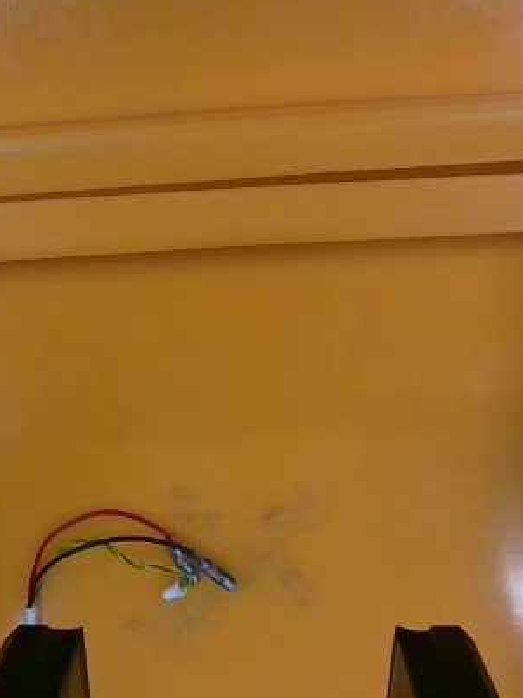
[request] Is the spot at [385, 454] or is the spot at [458, 130] the farther one from the camera? Reply in plain English.
[reply] The spot at [385, 454] is more distant.
[request] Between the spot at [139, 229] and the spot at [217, 678], which is at greater depth? Reply in plain English.
[reply] The spot at [217, 678] is further.
[request] i need the depth for the spot at [196, 404]
Roughly is fine. Reply in plain English.
[reply] About 0.26 meters.
